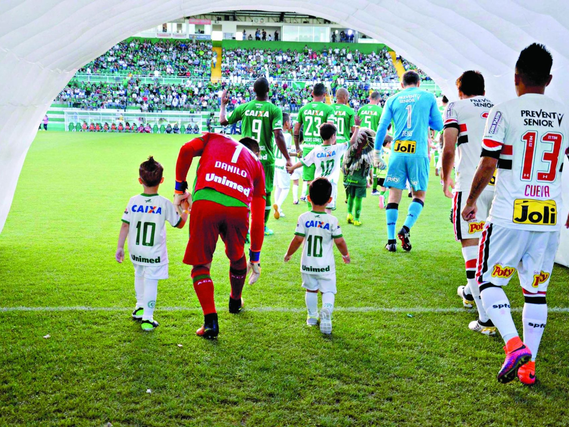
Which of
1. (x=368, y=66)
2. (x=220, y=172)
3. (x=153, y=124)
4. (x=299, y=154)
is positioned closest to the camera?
(x=220, y=172)

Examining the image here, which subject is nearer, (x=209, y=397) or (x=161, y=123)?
(x=209, y=397)

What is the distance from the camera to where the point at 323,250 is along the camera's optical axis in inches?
164

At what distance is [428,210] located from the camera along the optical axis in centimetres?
1054

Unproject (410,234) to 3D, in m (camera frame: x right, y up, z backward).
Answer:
(2.18, -0.36, -8.30)

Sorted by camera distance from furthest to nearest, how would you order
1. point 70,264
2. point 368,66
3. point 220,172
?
point 368,66 → point 70,264 → point 220,172

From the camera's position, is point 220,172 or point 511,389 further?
point 220,172

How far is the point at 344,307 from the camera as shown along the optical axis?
4801 millimetres

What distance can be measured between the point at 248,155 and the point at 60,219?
6084 mm

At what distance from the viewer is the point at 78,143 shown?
2434cm

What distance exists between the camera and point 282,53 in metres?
51.2

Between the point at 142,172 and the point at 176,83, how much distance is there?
131 feet

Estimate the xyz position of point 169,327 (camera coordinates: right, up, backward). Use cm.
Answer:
(-101, -100, -421)

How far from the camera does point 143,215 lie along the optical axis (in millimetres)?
4122

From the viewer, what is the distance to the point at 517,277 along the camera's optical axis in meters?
6.04

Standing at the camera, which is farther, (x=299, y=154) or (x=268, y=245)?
(x=299, y=154)

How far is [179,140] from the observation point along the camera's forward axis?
94.8ft

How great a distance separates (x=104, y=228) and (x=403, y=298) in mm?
5318

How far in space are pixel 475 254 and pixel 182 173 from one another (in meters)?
2.79

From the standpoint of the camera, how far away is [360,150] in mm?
8455

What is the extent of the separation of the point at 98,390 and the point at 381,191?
8721 mm

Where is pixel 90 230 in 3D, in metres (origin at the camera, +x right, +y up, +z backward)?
(-3.22, -0.29, -7.91)

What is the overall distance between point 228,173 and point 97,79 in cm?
4095
